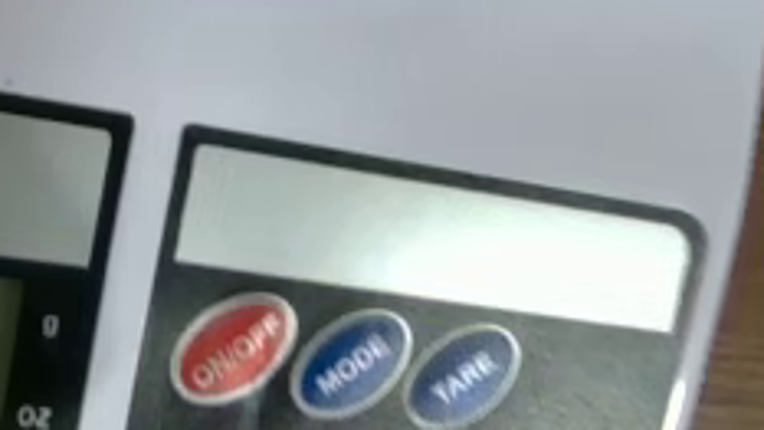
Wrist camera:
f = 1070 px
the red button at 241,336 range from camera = 0.12 meters
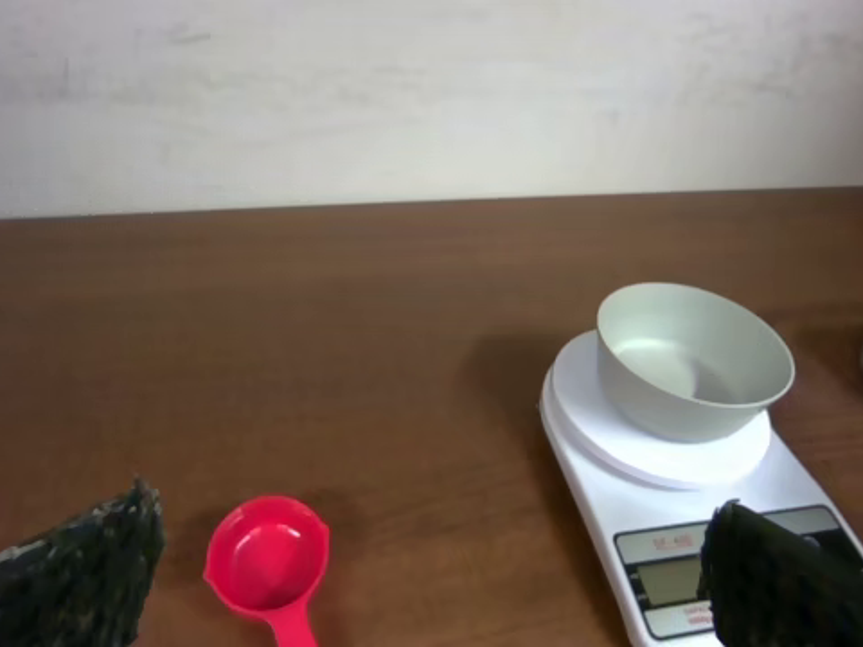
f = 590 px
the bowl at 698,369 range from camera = 0.41 meters
